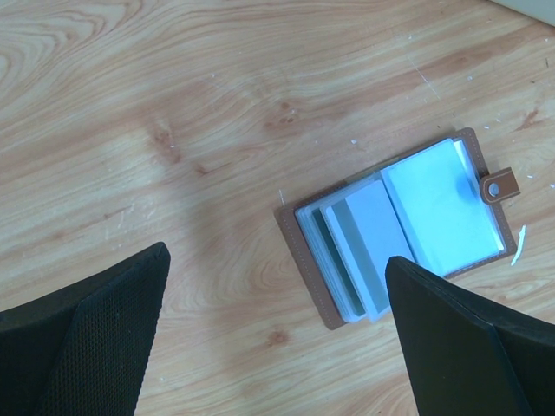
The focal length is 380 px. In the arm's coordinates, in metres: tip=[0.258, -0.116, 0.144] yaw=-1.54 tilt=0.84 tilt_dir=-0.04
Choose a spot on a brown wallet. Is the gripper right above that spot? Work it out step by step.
Brown wallet: pixel (498, 184)
Spot straight below the gripper: (264, 229)
Error right in the picture: about 0.164 m
Error up in the picture: about 0.038 m
Picture right, in the arm's axes = (cos(yaw), sin(yaw)) = (cos(-1.54), sin(-1.54)) = (0.031, -1.000)
Picture up, in the arm's axes = (-sin(yaw), cos(yaw)) = (1.000, 0.031)
Move = error right * picture right + error up * picture up = 0.164 * (0.031, -1.000) + 0.038 * (1.000, 0.031) = (0.043, -0.163) m
Goal = tip + move = (0.258, -0.116) + (0.043, -0.163) = (0.301, -0.279) m
Distance to move = sqrt(0.043^2 + (-0.163)^2) = 0.169 m
Lined up (within 0.02 m)? 0.169 >= 0.02, so no
